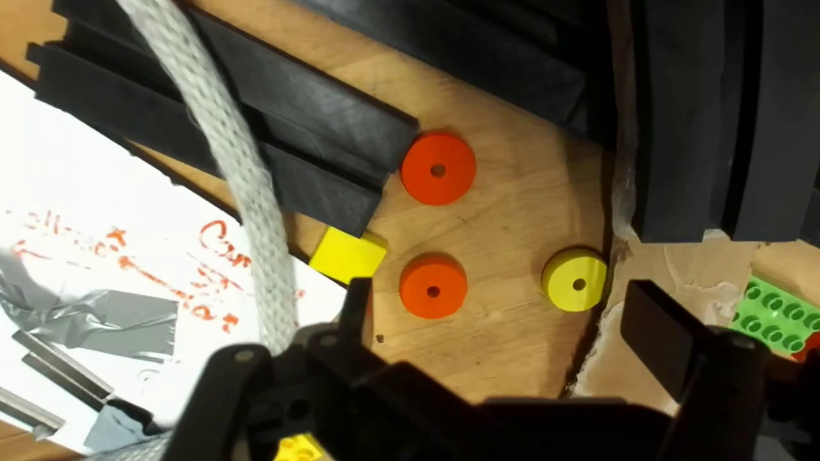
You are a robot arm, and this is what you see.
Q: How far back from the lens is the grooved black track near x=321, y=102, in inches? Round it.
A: 8 in, roughly.
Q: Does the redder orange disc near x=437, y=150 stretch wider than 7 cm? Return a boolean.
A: False
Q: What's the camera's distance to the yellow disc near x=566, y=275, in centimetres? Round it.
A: Looks like 25 cm.
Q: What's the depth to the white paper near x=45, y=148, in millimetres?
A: It's roughly 216 mm from the lens.
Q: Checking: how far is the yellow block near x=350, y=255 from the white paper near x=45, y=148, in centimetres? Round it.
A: Around 15 cm.
